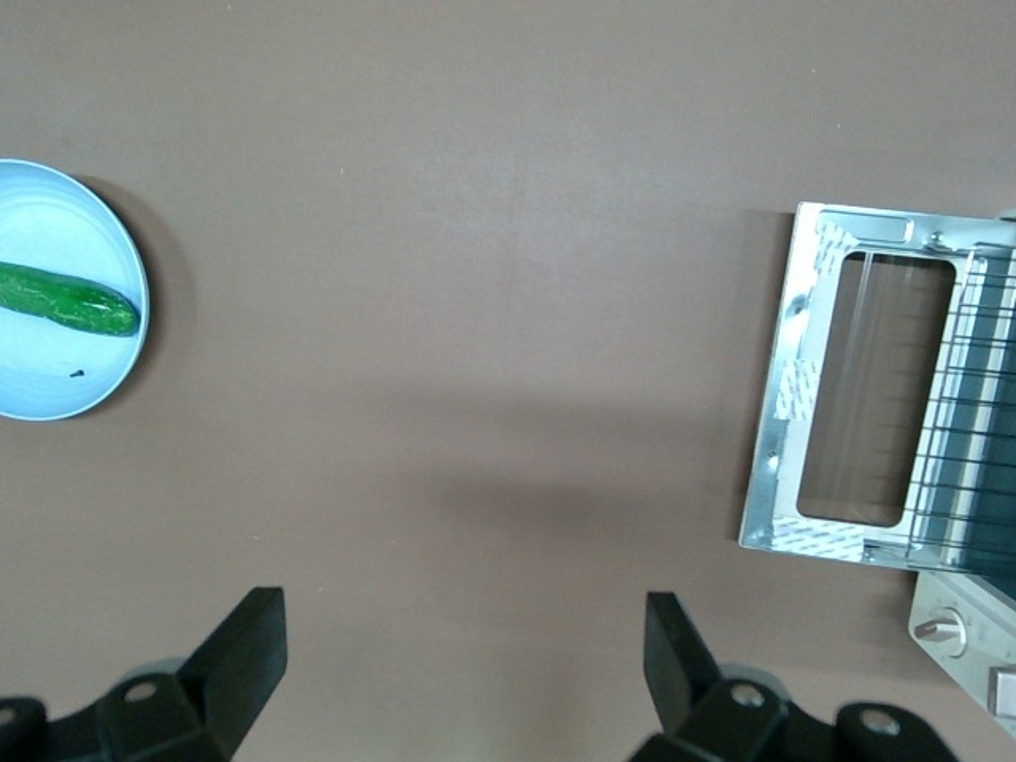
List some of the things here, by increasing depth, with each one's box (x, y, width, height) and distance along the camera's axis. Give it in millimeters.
green cucumber: [0, 262, 140, 75]; 531 mm
silver toaster oven: [740, 203, 276, 532]; 542 mm
light blue plate: [0, 159, 149, 262]; 550 mm

